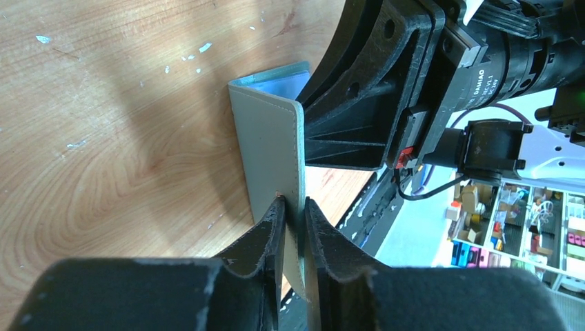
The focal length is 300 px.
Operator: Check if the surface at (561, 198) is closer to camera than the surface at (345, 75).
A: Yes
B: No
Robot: B
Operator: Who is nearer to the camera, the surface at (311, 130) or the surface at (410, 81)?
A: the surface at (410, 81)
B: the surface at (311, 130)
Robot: A
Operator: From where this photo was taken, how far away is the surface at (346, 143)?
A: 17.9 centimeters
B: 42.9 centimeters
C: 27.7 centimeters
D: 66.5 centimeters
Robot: A
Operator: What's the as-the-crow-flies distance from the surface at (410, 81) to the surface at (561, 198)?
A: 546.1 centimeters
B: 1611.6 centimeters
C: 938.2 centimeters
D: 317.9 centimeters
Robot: A
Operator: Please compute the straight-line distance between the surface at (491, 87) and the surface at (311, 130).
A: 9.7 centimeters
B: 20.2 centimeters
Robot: A
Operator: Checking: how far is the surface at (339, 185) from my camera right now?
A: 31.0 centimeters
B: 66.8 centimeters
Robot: A
